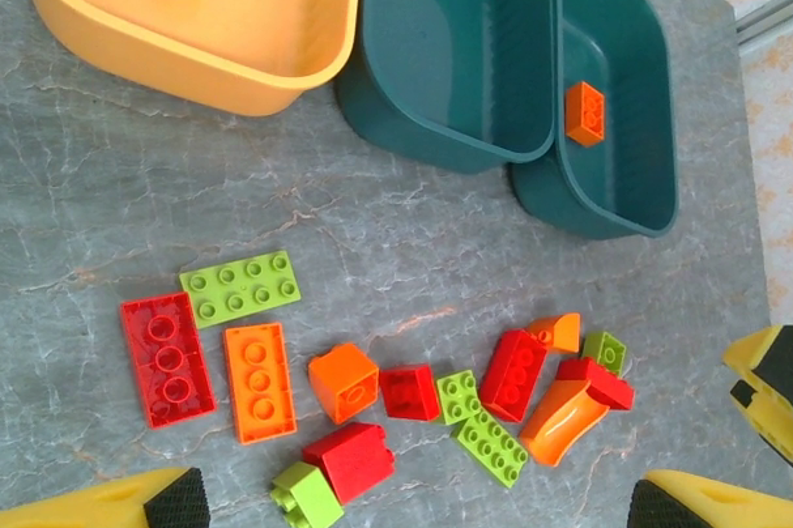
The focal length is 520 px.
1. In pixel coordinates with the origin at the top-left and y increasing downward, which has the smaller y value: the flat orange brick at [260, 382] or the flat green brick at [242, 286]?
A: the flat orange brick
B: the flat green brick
B
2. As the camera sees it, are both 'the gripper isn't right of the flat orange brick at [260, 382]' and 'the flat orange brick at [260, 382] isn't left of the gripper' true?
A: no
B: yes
A
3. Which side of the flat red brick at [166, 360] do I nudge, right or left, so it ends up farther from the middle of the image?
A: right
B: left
A
